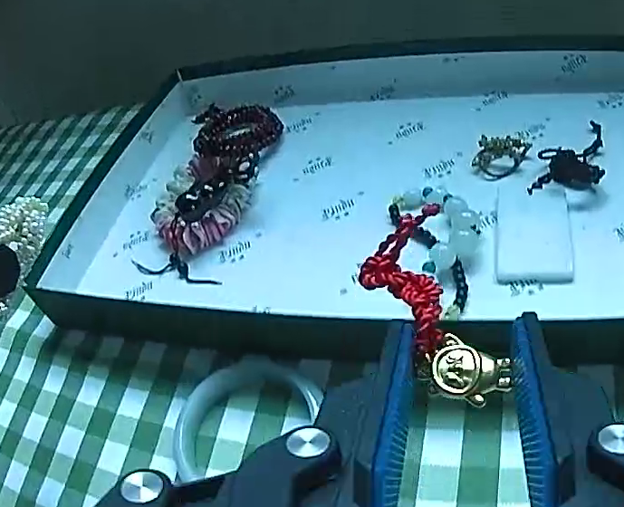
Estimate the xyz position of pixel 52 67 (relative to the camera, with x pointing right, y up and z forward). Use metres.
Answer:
(-0.370, 0.235, 0.677)

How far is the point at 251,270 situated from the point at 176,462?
0.11m

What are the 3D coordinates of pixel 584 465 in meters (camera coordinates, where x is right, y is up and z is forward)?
(0.038, -0.033, 0.072)

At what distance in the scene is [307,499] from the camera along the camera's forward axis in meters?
0.08

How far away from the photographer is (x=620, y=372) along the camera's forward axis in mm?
189

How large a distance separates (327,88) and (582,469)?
33.7cm

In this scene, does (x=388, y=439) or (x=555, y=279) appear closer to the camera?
(x=388, y=439)

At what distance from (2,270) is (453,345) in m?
0.17

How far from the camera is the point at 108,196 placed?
34.1 cm

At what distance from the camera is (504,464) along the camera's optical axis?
7.18 inches

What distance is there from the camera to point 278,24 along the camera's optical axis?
1.789 ft

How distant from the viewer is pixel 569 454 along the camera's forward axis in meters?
0.07

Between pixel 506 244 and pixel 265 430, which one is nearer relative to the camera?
pixel 265 430

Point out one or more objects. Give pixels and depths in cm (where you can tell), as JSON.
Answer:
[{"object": "jade bead bracelet", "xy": [463, 238]}, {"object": "white slab", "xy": [535, 247], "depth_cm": 23.6}, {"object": "gold charm", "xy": [463, 369], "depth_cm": 11.9}, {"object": "shallow dark-green box", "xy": [368, 326], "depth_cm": 20.4}, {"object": "red braided cord", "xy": [408, 283]}, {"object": "white bangle", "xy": [245, 401]}]

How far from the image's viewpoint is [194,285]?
28.8cm

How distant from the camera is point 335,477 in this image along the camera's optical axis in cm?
8.0

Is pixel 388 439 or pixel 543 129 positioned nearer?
pixel 388 439

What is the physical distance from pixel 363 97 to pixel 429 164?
9.4cm
